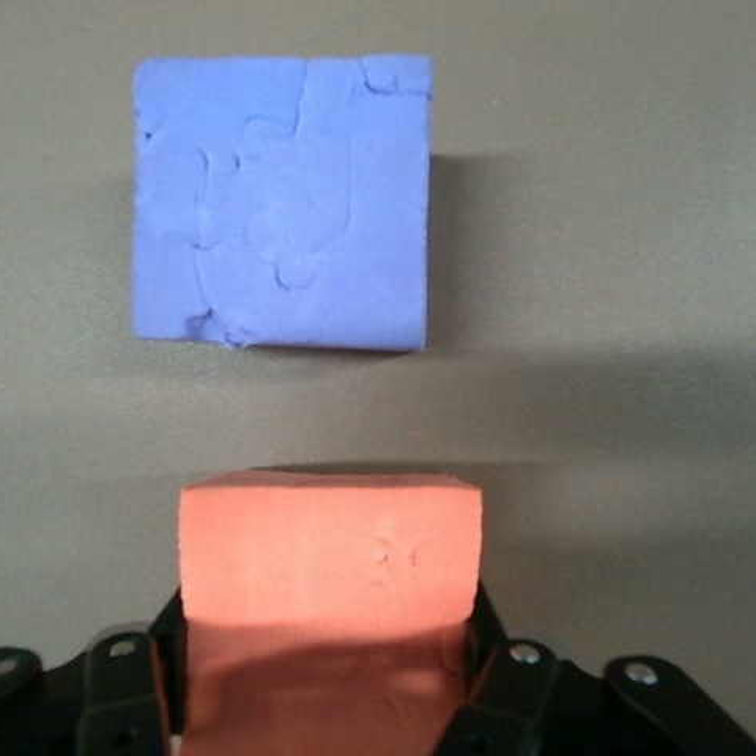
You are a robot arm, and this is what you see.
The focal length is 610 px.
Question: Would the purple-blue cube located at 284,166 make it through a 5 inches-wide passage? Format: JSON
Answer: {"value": true}

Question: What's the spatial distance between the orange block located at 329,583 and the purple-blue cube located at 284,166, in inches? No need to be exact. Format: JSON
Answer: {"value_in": 3}

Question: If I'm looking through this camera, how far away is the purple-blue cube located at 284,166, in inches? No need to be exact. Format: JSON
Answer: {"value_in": 5}

